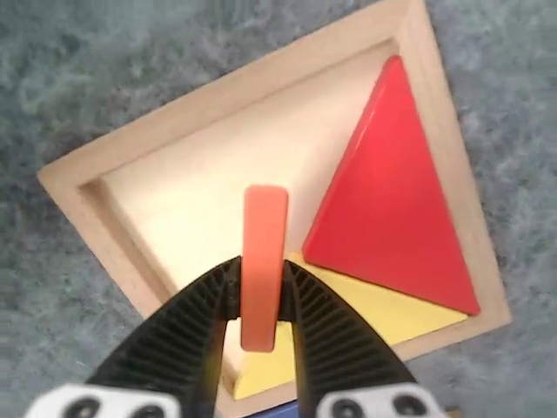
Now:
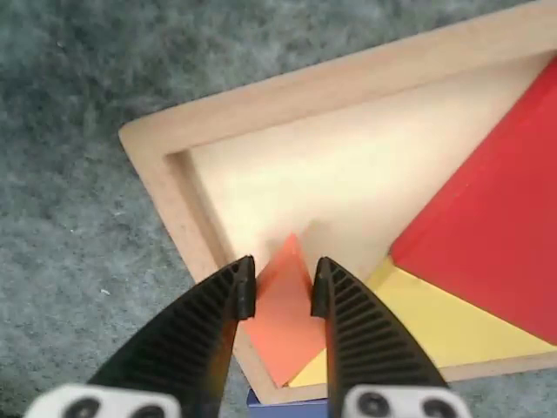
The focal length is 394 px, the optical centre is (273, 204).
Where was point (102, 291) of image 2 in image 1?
[77, 363]
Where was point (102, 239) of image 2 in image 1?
[62, 315]
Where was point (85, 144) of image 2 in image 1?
[22, 240]
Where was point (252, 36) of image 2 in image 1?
[121, 120]
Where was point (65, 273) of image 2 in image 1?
[42, 355]
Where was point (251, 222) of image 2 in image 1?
[177, 267]
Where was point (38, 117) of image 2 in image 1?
out of view
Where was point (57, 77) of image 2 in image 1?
out of view
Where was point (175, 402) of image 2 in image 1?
on the gripper
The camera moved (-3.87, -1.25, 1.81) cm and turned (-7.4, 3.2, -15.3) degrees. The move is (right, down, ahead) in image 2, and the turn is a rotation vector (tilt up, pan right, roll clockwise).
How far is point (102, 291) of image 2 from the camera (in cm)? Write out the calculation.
Match in image 1: (77, 363)
Lens distortion: small
With the camera's turn undone = (77, 363) rotated by (7.4, -3.2, 15.3) degrees = (28, 252)
Parallax in x = 28 − 102 = -74 px
Pixels from centre = 28 − 273 = -245 px
Depth = (focal length × move right − pixels from centre × move ahead) ÷ parallax = (394 × (-3.87) − (-245) × 1.81) ÷ (-74) = (-1524.78 − (-443.45)) ÷ (-74) = -1081.33 ÷ (-74) = 14.6 cm
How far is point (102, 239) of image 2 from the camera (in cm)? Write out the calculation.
Match in image 1: (62, 315)
Lens distortion: small
With the camera's turn undone = (62, 315) rotated by (7.4, -3.2, 15.3) degrees = (22, 202)
Parallax in x = 22 − 102 = -80 px
Pixels from centre = 22 − 273 = -251 px
Depth = (focal length × move right − pixels from centre × move ahead) ÷ parallax = (394 × (-3.87) − (-251) × 1.81) ÷ (-80) = (-1524.78 − (-454.31)) ÷ (-80) = -1070.47 ÷ (-80) = 13.4 cm
